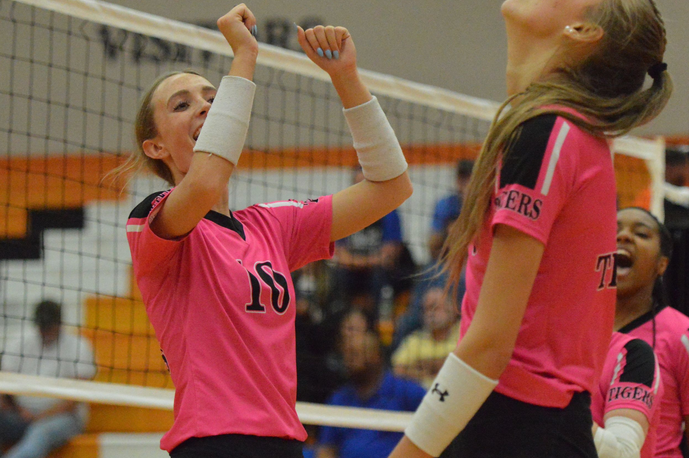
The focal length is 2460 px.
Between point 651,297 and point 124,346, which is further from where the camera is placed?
point 124,346

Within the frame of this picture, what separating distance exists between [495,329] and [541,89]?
0.60m

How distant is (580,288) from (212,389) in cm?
113

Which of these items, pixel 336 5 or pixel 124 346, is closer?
pixel 124 346

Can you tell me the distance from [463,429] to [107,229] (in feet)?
59.7

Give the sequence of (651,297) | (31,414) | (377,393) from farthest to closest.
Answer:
(31,414)
(377,393)
(651,297)

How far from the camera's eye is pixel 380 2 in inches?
923

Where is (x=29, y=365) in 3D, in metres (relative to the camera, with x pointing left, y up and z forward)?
(2.14, -0.93, 16.83)

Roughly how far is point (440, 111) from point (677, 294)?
13.5 meters

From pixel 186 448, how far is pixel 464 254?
0.85 metres

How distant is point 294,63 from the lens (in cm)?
911

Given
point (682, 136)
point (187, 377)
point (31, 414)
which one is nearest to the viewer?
point (187, 377)

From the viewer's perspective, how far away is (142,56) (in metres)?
22.6

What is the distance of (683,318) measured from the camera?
7.39 m

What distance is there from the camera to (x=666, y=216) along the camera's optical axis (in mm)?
9538

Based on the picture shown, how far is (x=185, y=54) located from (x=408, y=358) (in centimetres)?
617

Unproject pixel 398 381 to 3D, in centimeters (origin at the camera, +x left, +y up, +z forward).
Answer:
(-30, -84, 1357)

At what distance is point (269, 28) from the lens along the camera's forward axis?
77.0 feet

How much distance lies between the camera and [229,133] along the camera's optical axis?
5.22m

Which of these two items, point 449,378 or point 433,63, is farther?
point 433,63

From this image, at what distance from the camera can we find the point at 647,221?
7570 mm

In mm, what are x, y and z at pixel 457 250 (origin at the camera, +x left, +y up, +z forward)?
(-212, -40, 4602)

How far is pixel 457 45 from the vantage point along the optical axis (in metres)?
23.2
